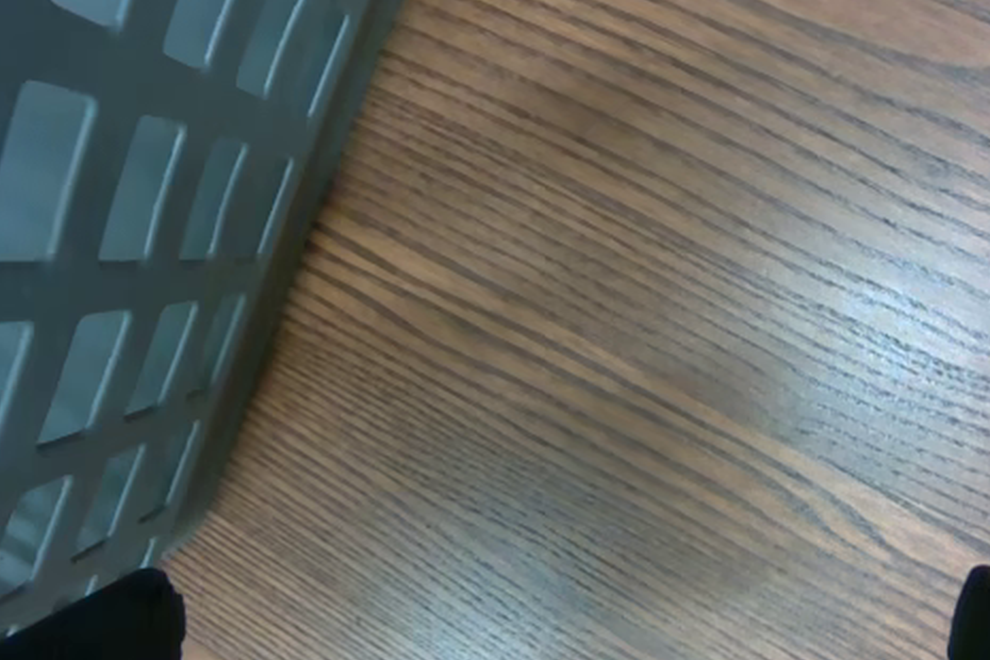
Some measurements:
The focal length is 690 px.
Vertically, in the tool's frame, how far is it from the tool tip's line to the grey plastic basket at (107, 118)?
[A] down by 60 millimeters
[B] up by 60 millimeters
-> B
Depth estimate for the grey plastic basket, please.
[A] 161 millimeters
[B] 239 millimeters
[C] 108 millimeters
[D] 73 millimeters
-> C
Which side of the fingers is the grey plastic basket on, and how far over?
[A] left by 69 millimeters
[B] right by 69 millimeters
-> A
